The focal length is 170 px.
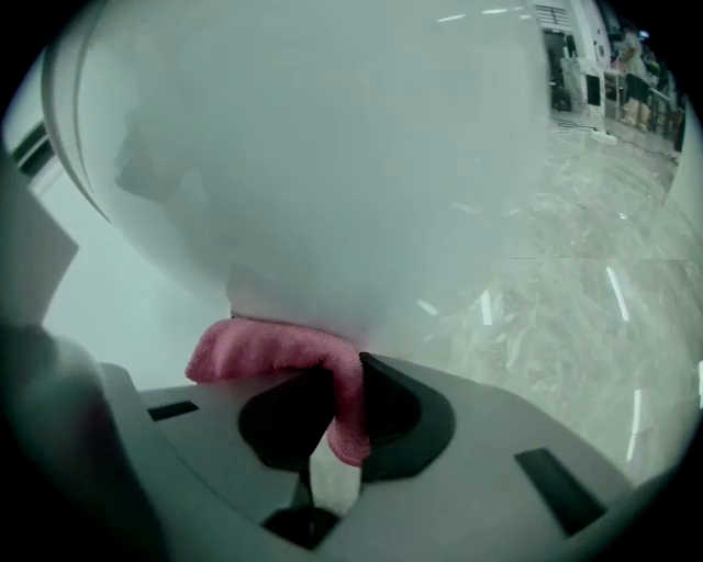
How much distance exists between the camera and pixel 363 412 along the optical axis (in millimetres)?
89

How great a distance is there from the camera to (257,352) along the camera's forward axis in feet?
0.307

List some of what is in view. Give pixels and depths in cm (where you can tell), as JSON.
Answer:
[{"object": "cloth", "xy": [275, 349], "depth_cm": 9.4}, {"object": "curved bowl", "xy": [307, 154]}]
